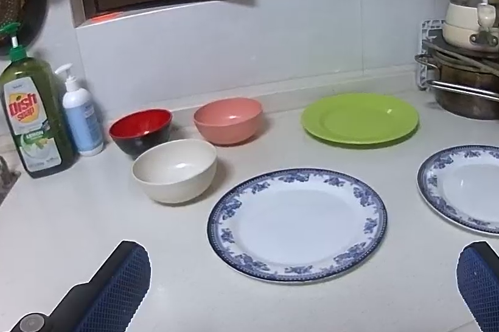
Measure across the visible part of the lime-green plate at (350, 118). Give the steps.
True size ≈ 21.8 cm
Edges: (301, 119), (418, 119)
Size in pixels = 418 − 301 = 117 px
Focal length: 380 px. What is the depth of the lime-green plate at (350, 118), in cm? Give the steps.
Distance = focal length × true size ÷ size in pixels = 380 × 21.8 ÷ 117 = 70.8 cm
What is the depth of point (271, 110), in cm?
78.2
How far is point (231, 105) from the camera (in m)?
0.72
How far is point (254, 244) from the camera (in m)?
0.43
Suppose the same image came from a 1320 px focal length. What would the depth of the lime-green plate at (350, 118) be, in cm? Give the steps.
Distance = focal length × true size ÷ size in pixels = 1320 × 21.8 ÷ 117 = 245.9 cm
